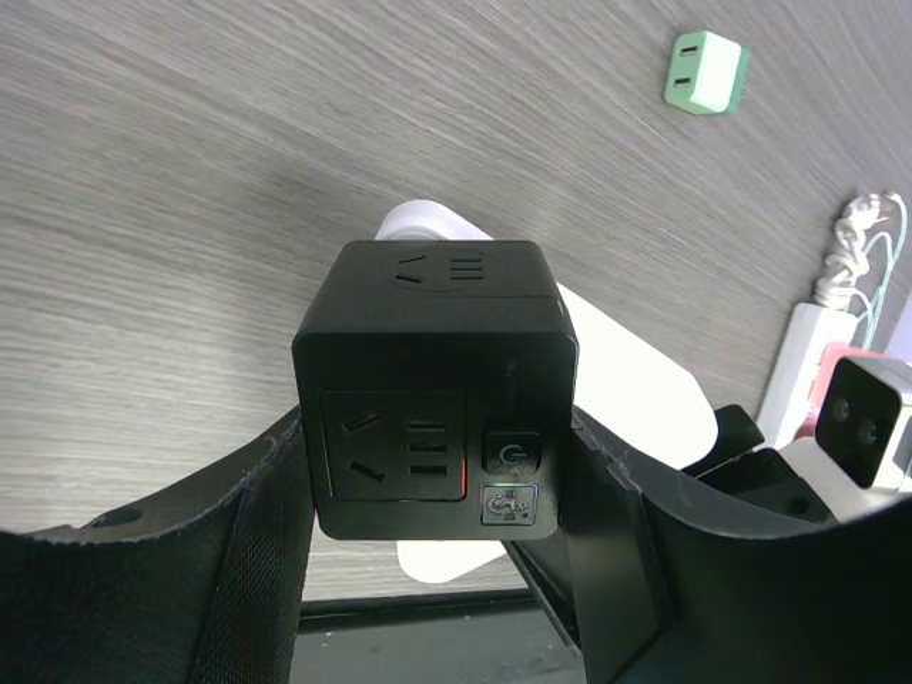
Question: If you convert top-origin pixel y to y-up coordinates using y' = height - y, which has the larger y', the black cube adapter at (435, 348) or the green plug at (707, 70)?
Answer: The green plug

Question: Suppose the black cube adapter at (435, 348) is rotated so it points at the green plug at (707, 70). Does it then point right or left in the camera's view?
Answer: Right

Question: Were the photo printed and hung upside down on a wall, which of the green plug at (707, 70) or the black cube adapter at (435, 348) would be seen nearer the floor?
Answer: The green plug

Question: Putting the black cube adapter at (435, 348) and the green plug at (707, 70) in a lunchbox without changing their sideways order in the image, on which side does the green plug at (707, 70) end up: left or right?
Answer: Right

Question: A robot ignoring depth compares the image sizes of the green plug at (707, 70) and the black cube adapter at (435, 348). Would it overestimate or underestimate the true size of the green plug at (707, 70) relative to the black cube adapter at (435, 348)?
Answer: Underestimate

